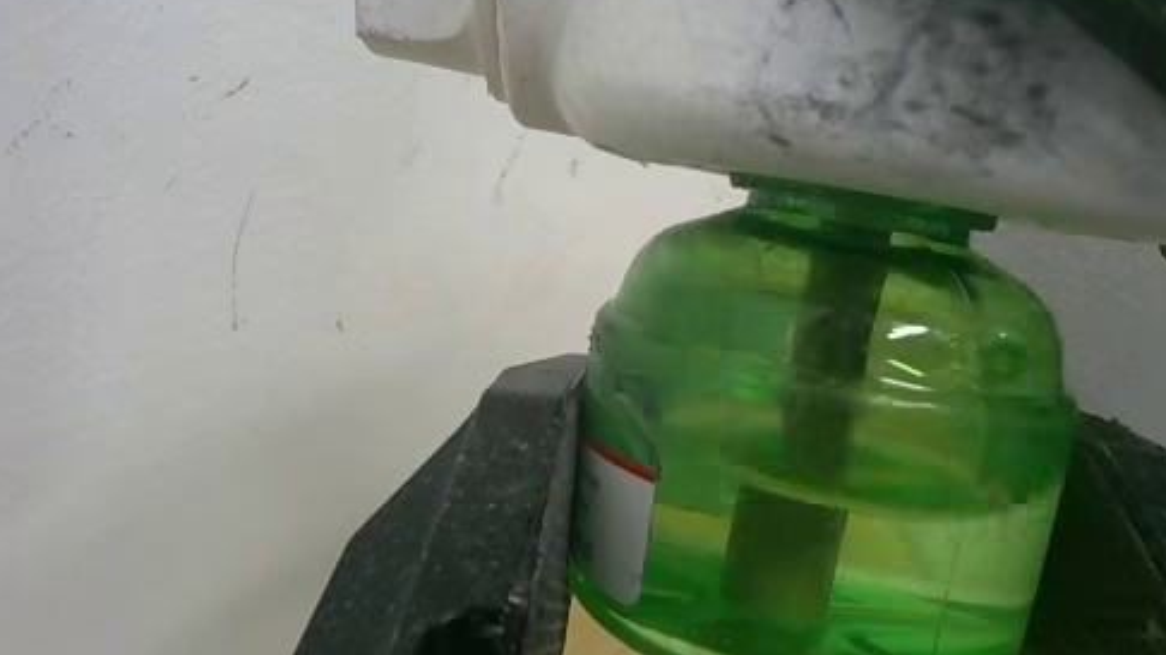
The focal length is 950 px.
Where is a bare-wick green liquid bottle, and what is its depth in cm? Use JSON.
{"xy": [828, 409], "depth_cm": 6.8}
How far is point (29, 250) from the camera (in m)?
0.16
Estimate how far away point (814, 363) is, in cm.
6.8
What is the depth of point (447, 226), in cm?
25.2
